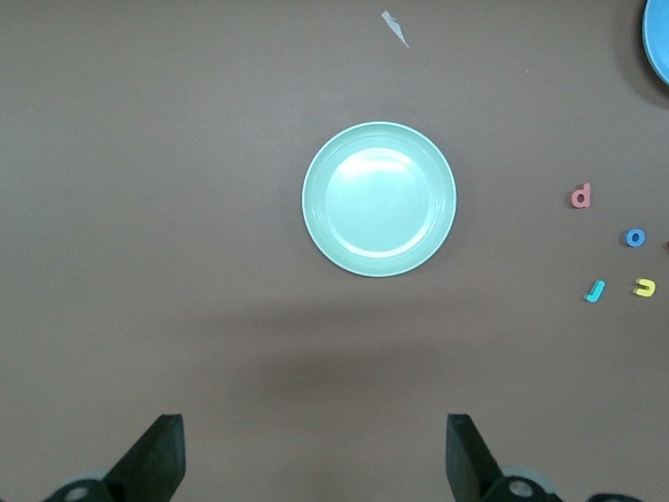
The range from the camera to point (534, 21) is 570 mm.
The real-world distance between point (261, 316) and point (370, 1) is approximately 435 mm.
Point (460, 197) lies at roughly 594 mm from the camera.
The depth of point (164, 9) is 568 mm.
